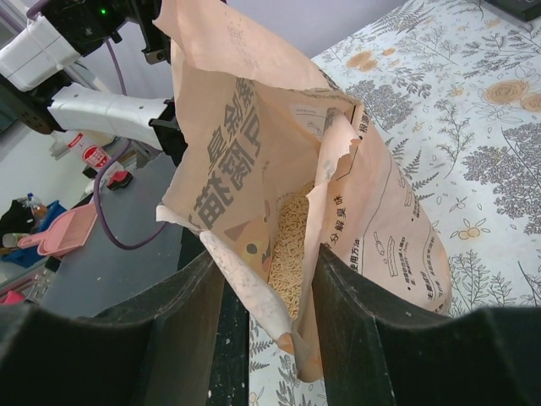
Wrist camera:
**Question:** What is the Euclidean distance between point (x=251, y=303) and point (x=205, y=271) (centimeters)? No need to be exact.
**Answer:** about 3cm

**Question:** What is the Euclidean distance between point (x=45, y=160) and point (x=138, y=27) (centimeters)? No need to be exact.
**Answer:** about 231cm

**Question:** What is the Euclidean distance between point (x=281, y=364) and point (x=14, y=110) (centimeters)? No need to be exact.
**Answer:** about 56cm

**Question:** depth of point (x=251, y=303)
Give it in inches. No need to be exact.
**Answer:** about 5in

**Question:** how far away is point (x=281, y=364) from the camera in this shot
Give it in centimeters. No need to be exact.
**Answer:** about 30cm

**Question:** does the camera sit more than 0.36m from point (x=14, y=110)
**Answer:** yes

